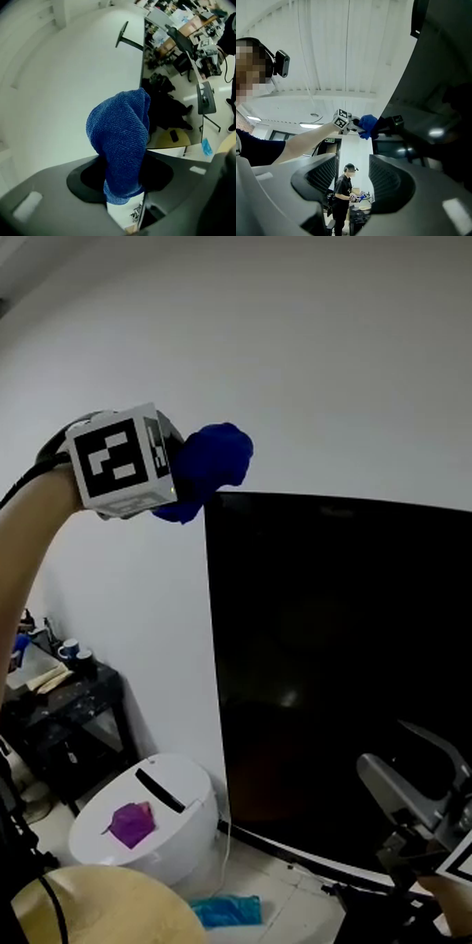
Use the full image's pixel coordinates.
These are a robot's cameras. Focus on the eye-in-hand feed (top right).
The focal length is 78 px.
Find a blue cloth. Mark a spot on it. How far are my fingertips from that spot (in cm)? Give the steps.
Where the fingertips would meet: pixel (348, 154), depth ≈ 10.7 cm
Blue cloth: pixel (368, 125), depth ≈ 42.2 cm
Ahead = object depth − fingertip depth = 42.2 − 10.7 = 31.5 cm
Right of the fingertips ≈ 8.9 cm
Down from the fingertips ≈ -1.1 cm
Straight-line distance = √(ahead² + right² + down²) = √(31.5² + 8.9² + (-1.1)²) = 32.8 cm
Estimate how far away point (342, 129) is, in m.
0.43
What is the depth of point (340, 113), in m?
0.40
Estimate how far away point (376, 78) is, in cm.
137.2
